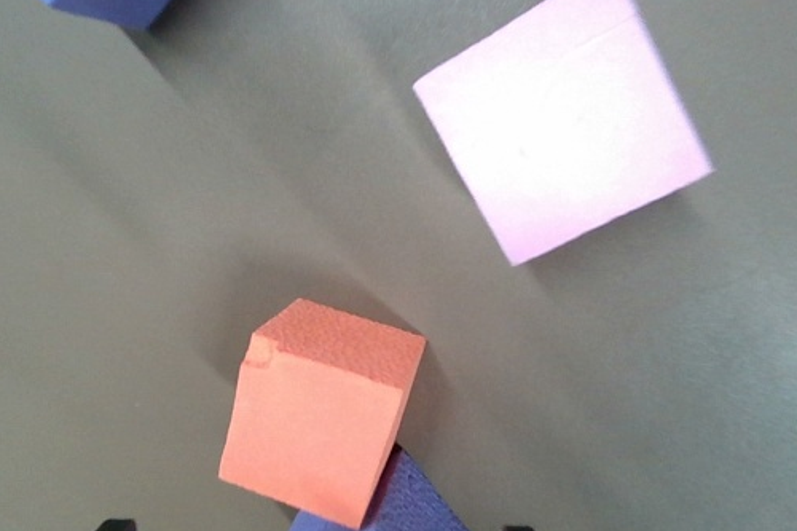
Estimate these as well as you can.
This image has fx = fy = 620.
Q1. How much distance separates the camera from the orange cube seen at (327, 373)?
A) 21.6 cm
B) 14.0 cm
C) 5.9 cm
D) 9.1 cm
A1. A)

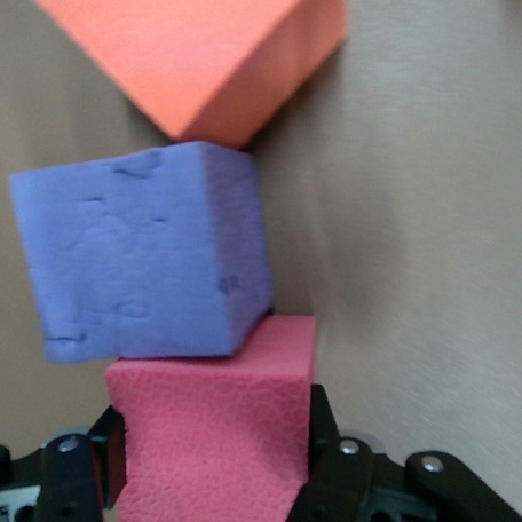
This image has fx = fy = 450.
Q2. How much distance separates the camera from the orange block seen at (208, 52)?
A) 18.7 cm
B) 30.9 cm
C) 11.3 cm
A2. C)

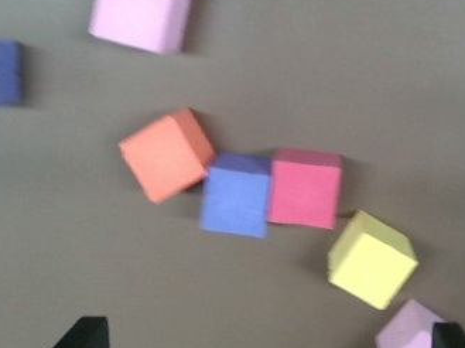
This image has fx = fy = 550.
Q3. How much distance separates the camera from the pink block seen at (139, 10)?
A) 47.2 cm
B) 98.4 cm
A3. A)

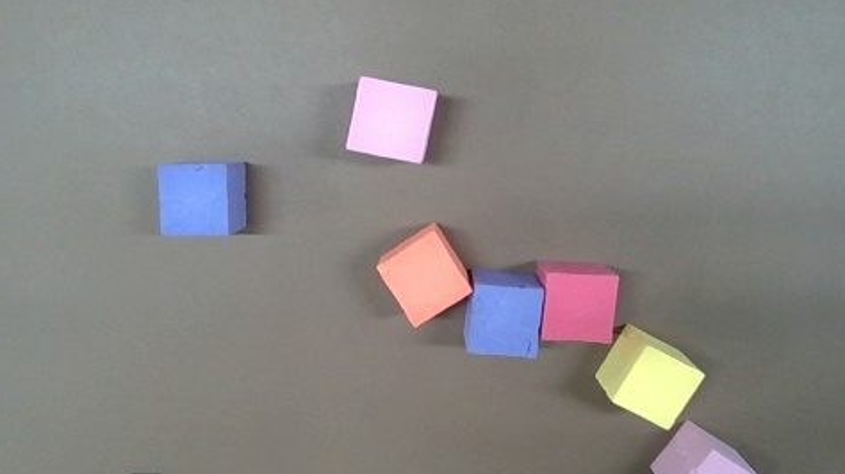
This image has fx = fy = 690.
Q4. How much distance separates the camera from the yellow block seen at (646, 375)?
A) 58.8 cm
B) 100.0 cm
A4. A)

